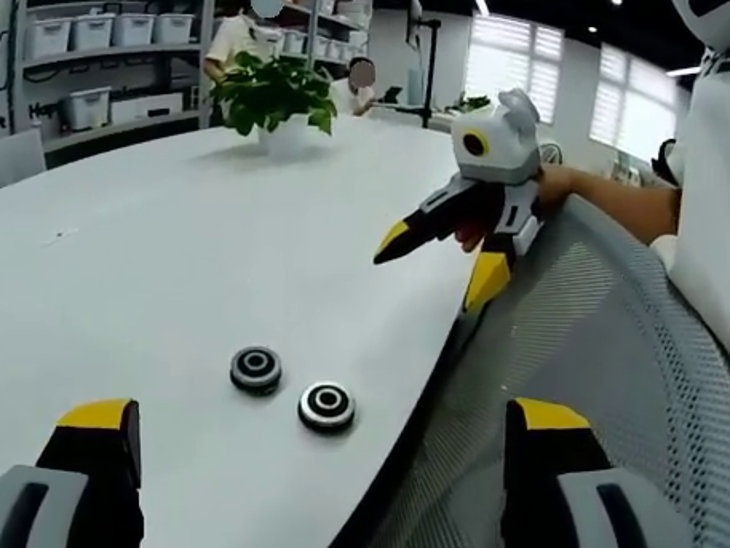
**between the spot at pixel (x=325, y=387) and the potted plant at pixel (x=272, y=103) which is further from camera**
That's the potted plant at pixel (x=272, y=103).

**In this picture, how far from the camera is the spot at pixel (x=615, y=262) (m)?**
It's about 0.197 m away.

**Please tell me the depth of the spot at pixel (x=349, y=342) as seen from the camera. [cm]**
Roughly 32.9 cm from the viewpoint.

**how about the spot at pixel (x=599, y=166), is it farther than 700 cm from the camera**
no

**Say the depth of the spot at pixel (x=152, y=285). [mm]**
Depth: 350 mm.

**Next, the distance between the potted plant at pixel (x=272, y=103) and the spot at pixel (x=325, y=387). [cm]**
Around 78.4 cm.

